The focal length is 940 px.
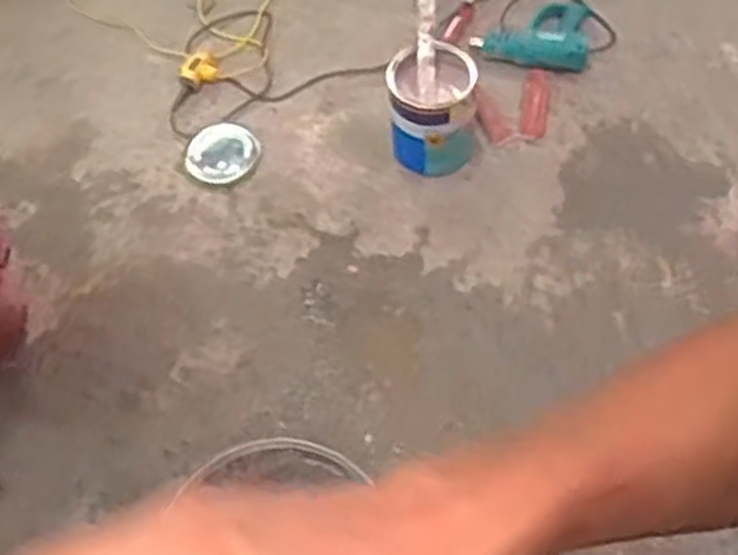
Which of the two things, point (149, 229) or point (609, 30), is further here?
point (609, 30)

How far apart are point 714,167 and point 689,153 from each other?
0.180ft

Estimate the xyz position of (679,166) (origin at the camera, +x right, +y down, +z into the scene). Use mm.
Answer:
(612, -220, 1825)

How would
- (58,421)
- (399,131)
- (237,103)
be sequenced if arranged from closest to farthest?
(58,421)
(399,131)
(237,103)

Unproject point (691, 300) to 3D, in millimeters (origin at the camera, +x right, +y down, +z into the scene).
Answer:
(575, 40, 1678)

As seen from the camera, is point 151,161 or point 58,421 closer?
point 58,421

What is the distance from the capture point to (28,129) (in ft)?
6.21

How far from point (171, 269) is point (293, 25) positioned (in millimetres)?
622

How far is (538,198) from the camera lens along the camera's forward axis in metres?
1.80

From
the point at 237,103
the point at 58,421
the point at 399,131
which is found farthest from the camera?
the point at 237,103

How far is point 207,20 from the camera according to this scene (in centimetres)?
194.1

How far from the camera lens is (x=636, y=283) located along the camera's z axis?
5.416ft

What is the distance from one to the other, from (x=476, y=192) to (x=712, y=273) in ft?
1.48

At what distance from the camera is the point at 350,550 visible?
29.1 centimetres

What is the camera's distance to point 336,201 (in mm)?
1749

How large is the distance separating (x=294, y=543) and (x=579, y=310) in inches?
54.81

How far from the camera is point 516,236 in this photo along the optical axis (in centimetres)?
175.5

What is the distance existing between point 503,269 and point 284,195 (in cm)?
43.3

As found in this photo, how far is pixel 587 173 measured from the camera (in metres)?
1.78

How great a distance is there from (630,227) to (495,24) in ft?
1.83

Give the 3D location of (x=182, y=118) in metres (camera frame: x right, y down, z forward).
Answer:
(-0.370, -0.317, 1.839)

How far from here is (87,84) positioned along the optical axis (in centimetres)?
190.5
